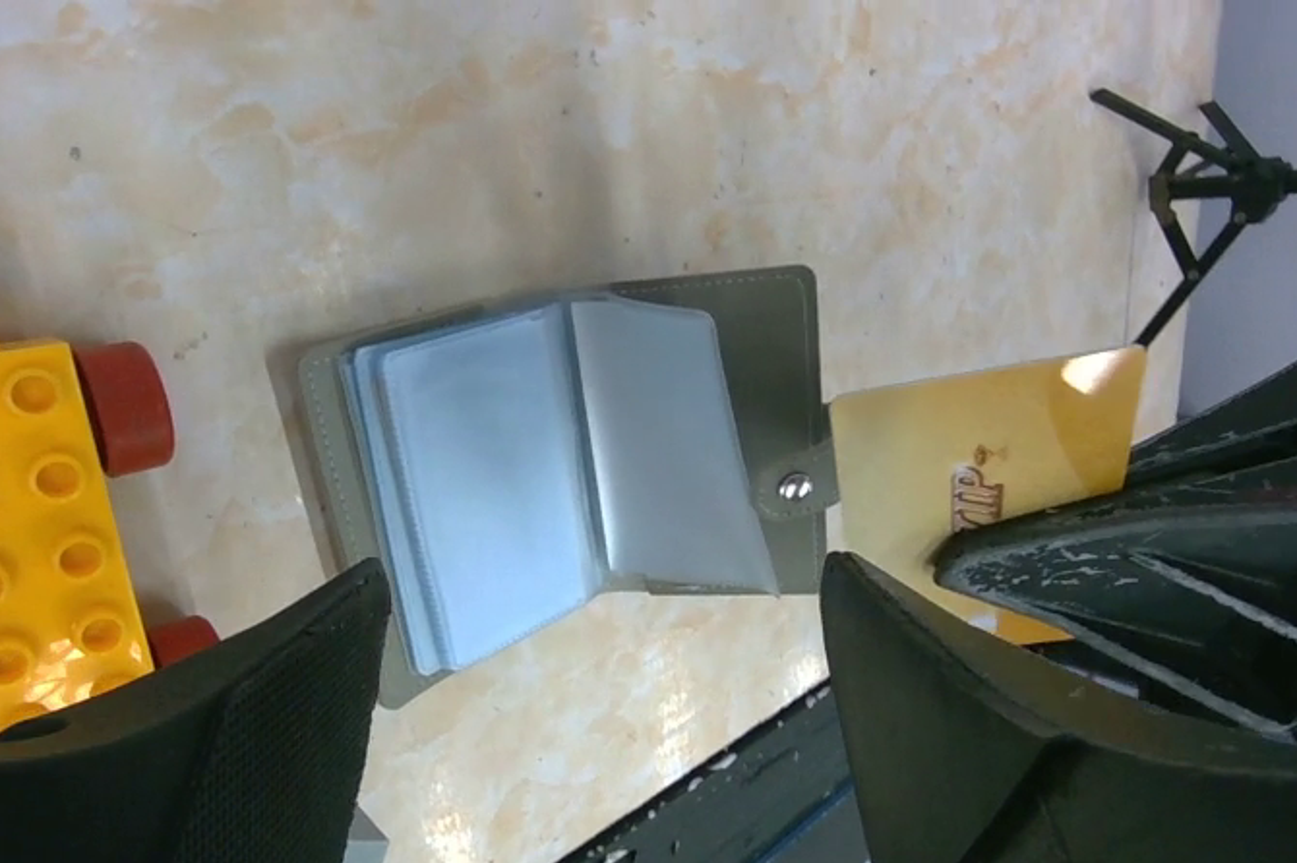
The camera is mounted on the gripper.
What is the true length of the red wheel @ (126, 397), not its size in pixels? (in m) Approximately 0.025 m.
From the camera, how far is the gold credit card? (in m) Approximately 0.159 m.
